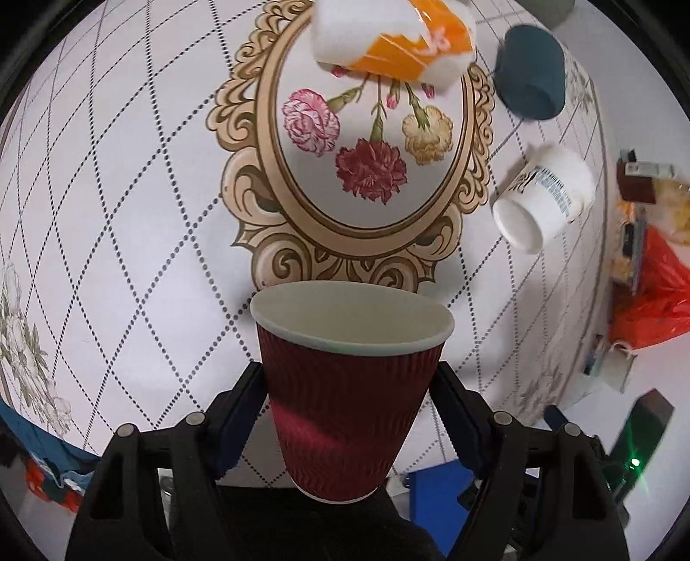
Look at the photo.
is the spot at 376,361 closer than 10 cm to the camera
yep

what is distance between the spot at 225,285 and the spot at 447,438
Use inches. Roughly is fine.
That's roughly 10 in.

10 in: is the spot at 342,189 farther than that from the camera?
nope

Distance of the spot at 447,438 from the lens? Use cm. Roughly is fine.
Its depth is about 24 cm.

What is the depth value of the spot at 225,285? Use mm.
It's 155 mm away.

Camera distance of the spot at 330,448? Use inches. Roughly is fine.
It's 4 in away.

